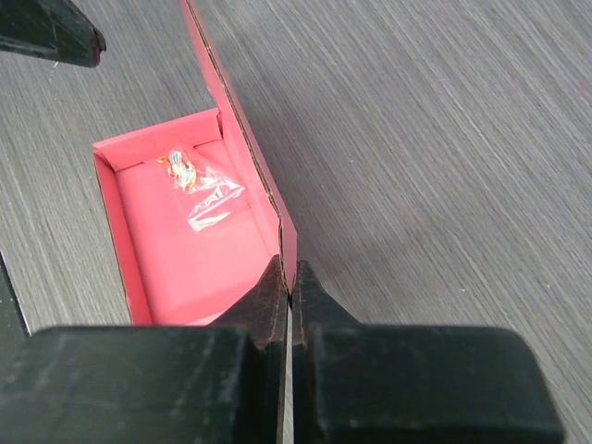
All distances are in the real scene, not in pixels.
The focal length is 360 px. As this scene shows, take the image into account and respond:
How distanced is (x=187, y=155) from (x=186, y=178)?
15 millimetres

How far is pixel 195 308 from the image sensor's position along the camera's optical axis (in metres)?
0.22

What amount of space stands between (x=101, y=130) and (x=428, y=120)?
0.766ft

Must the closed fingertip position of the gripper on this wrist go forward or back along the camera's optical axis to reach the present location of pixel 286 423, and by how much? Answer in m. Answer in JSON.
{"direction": "back", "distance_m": 0.038}

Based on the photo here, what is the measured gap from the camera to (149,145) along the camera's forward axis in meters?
0.23

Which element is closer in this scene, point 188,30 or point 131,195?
point 131,195

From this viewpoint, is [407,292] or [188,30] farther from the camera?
[188,30]

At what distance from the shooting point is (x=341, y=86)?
24.9cm

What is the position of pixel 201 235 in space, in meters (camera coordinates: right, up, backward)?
(-0.060, -0.009, -0.226)

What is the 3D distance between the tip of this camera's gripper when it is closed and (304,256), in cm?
8.5

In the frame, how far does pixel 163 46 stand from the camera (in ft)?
0.89

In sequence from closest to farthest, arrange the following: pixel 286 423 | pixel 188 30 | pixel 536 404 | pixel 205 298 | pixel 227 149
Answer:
pixel 536 404 < pixel 286 423 < pixel 205 298 < pixel 227 149 < pixel 188 30

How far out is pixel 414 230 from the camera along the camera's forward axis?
0.23 metres

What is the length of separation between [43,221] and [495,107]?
0.32 metres

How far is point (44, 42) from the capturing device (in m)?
0.12

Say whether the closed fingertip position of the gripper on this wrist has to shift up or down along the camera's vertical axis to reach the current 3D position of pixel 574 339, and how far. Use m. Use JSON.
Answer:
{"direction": "down", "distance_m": 0.050}

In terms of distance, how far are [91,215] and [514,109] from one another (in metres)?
0.30

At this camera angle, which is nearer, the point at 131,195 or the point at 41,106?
the point at 131,195

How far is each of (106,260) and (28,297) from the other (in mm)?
63

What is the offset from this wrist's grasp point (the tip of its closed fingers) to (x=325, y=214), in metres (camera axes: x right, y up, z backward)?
(0.021, 0.023, -0.087)

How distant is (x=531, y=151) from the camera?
22.7 cm

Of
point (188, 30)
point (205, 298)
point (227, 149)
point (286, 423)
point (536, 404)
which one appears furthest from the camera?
point (188, 30)

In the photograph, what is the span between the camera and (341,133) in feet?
0.80

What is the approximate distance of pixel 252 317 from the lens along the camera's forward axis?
0.08 metres

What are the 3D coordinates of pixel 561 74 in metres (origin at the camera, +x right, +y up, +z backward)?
(0.172, 0.096, -0.233)

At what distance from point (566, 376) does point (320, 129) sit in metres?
0.21

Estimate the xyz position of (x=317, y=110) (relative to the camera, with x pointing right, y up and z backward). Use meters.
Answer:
(0.014, 0.076, -0.248)
